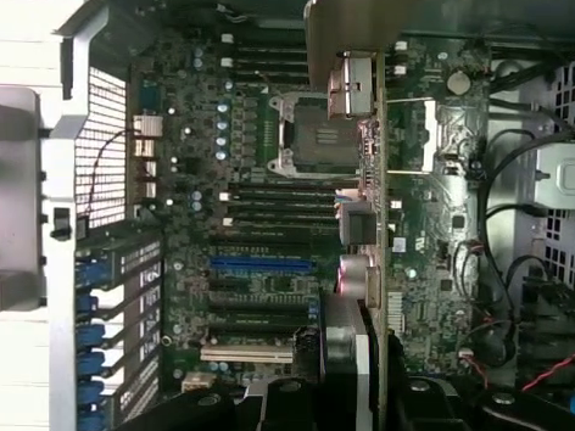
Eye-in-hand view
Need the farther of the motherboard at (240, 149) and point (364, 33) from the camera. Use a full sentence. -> Of the motherboard at (240, 149) and point (364, 33), the one farther from the camera is the motherboard at (240, 149).
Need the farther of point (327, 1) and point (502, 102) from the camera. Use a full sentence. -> Of point (327, 1) and point (502, 102), the one farther from the camera is point (502, 102).
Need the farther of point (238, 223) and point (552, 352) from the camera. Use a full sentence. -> Of point (238, 223) and point (552, 352), the one farther from the camera is point (238, 223).
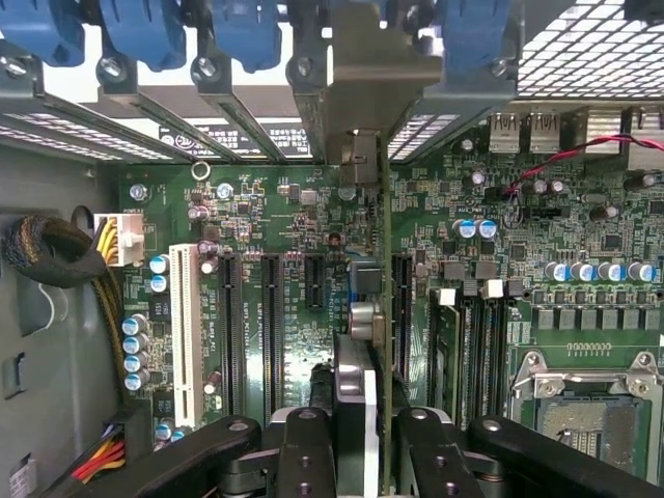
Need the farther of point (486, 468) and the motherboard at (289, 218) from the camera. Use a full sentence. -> Of point (486, 468) and the motherboard at (289, 218), the one farther from the camera is the motherboard at (289, 218).
